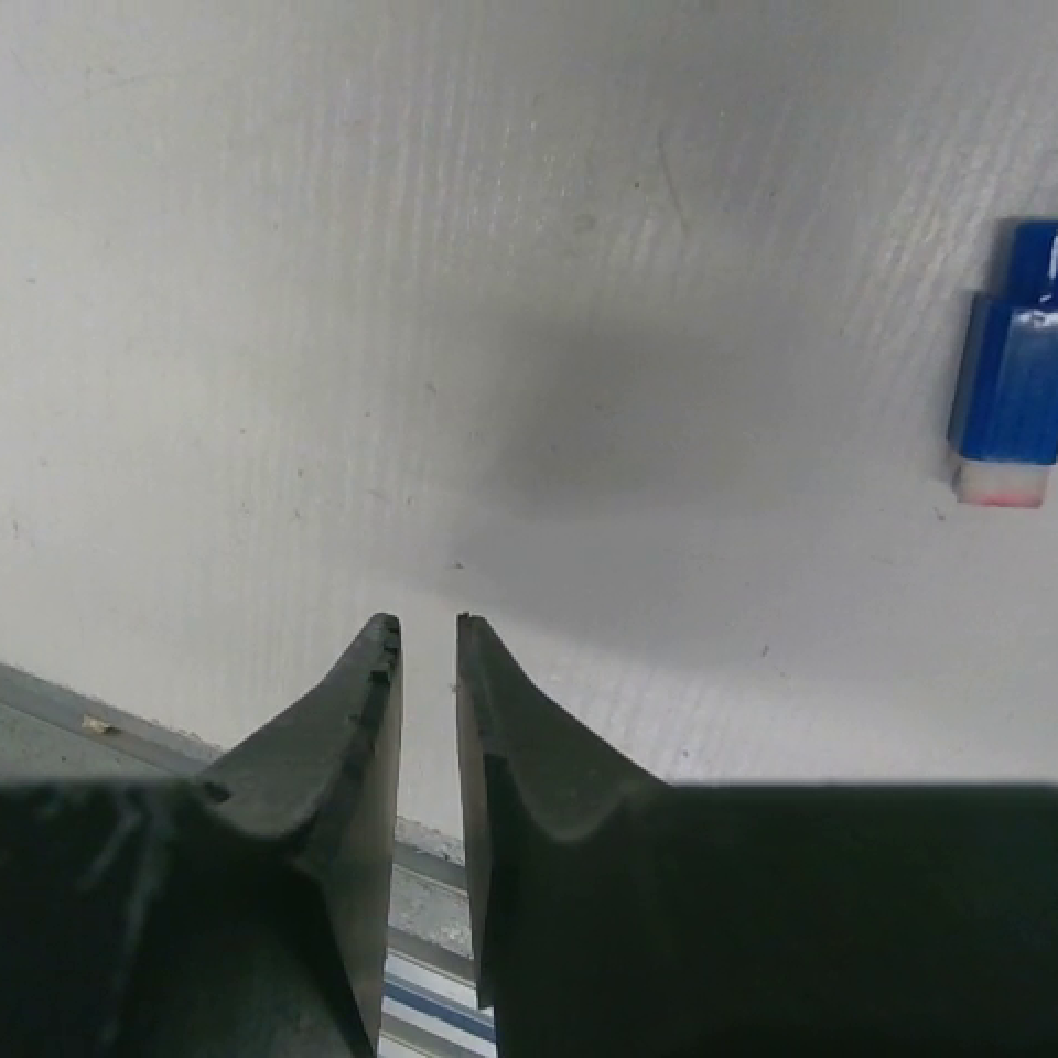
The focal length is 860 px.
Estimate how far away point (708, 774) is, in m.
0.17
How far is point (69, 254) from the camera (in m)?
0.18
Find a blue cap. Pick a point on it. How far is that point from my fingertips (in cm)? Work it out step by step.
Where the fingertips would meet: at (429, 636), depth ≈ 14.9 cm
Blue cap: at (1030, 331), depth ≈ 11.8 cm
Forward = object depth - fingertip depth = 11.8 - 14.9 = -3.1 cm
Right of the fingertips ≈ 8.4 cm
Down from the fingertips ≈ -4.6 cm
Distance = √(forward² + right² + down²) = √((-3.1)² + 8.4² + (-4.6)²) = 10.1 cm
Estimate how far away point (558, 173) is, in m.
0.14
